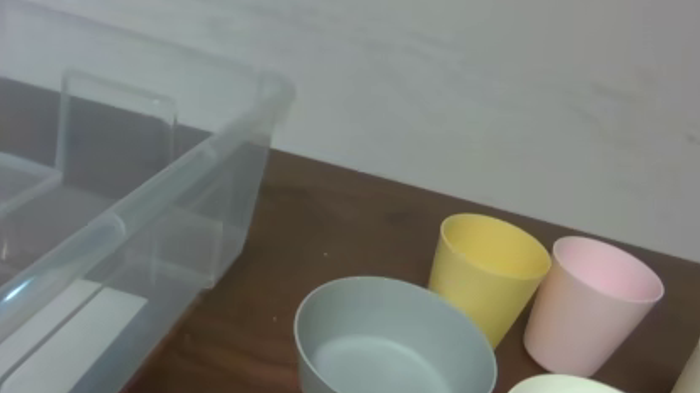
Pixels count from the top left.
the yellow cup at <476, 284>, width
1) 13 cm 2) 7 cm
2) 7 cm
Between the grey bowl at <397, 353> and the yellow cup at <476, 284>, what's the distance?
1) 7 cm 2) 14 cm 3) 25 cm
1) 7 cm
